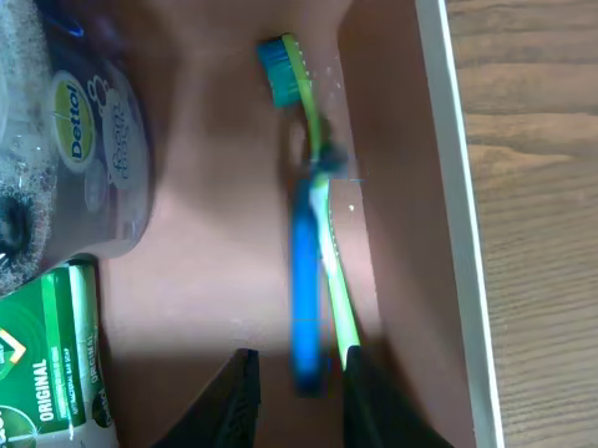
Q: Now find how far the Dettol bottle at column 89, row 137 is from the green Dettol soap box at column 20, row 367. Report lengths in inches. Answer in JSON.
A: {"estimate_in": 4}
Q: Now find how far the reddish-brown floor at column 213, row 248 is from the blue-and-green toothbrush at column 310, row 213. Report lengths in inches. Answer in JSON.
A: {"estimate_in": 2}
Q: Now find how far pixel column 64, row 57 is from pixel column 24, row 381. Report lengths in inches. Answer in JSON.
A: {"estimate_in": 5}
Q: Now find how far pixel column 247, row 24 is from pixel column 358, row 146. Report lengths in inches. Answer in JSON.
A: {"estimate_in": 3}
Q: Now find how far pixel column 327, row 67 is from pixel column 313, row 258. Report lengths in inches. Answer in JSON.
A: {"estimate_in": 3}
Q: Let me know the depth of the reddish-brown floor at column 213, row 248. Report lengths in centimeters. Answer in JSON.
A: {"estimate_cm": 18}
